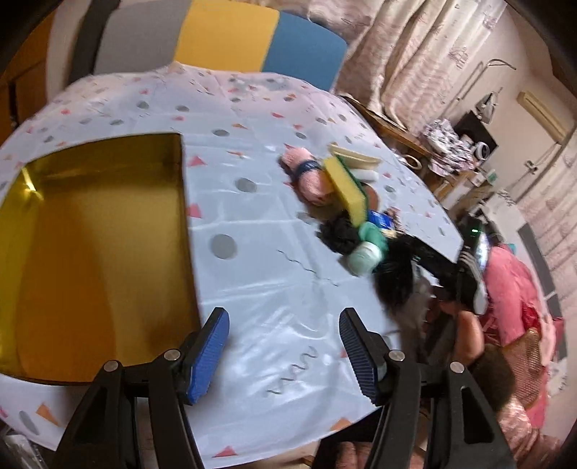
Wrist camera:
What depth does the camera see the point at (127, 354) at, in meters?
0.140
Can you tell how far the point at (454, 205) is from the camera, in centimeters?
201.6
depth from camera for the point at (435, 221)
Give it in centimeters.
53.2
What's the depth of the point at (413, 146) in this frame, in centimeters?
100.4
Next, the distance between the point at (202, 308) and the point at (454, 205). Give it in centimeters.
284.9
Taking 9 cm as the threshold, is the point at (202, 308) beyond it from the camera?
yes
